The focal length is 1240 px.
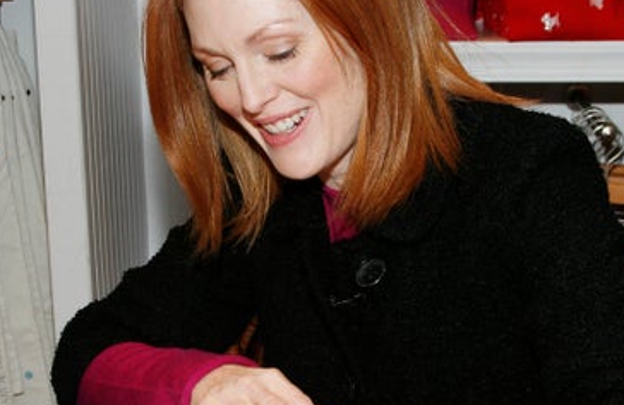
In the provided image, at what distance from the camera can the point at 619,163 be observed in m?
2.82

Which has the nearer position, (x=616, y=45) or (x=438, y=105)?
(x=438, y=105)

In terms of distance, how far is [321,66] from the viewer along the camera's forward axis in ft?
4.54

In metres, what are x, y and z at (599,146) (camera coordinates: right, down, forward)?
(0.60, -0.11, 2.64)

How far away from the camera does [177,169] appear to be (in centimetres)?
159

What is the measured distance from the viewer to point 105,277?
2.42 meters

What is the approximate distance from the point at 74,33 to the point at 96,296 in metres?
0.51

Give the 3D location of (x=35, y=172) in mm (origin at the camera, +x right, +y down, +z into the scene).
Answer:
(-580, -64, 2570)

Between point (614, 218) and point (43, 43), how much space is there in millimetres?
1211

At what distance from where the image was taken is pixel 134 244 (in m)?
2.69

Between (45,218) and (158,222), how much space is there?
381 millimetres

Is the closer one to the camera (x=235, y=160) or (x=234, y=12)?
(x=234, y=12)

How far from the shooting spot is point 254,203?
1.61 meters

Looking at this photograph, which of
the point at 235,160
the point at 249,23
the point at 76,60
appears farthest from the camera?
the point at 76,60

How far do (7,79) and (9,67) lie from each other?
1.1 inches

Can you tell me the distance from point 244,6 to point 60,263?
108cm

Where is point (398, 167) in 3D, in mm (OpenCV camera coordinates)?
(98, -39, 1421)

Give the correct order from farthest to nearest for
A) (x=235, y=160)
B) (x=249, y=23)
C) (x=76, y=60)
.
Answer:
(x=76, y=60) > (x=235, y=160) > (x=249, y=23)

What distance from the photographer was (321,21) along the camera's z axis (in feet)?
4.46

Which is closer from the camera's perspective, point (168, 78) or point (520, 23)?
point (168, 78)

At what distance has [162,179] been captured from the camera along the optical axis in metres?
2.90

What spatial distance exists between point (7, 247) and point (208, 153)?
1.08 metres

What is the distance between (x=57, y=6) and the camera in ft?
7.25
